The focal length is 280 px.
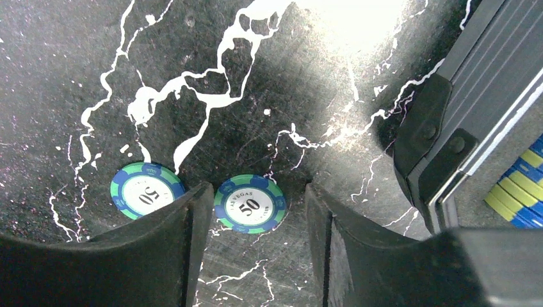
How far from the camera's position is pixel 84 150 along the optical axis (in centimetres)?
14.1

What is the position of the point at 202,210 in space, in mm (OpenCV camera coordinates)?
(-32, 25, 127)

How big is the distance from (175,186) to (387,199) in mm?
117

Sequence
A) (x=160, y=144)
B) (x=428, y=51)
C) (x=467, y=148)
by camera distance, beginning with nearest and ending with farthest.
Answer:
(x=467, y=148) → (x=428, y=51) → (x=160, y=144)

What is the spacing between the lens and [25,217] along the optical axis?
16.3 centimetres

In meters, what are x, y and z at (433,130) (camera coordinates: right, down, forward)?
(0.060, -0.010, 0.102)

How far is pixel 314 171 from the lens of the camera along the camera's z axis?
0.147m

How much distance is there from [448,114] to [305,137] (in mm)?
61

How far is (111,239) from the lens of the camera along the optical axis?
73 mm

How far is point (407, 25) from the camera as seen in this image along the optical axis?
11.2 centimetres

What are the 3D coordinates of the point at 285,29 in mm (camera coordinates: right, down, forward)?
(5, -52, 113)

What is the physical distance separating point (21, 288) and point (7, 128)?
138 mm

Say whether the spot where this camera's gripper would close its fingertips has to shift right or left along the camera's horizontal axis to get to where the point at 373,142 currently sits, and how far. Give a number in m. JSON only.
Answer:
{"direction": "right", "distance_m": 0.059}

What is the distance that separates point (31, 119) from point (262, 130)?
0.369 feet

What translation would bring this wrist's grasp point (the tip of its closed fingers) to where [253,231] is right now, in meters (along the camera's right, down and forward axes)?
(-0.003, 0.027, 0.016)

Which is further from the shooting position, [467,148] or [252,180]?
[252,180]

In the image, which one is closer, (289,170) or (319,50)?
(319,50)

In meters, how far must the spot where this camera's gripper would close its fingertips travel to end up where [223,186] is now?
0.019

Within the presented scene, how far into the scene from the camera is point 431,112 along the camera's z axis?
4.17 inches

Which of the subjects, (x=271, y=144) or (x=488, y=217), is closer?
(x=488, y=217)

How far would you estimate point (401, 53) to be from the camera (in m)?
0.117

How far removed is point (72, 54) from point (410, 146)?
0.147 m

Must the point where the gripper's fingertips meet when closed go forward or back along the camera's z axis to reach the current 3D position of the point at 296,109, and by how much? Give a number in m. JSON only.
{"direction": "back", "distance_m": 0.019}

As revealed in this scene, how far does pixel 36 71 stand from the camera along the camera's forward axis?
0.122 m

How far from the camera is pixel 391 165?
0.474 ft

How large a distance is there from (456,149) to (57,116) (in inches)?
6.65

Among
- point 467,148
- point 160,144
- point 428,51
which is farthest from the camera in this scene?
point 160,144
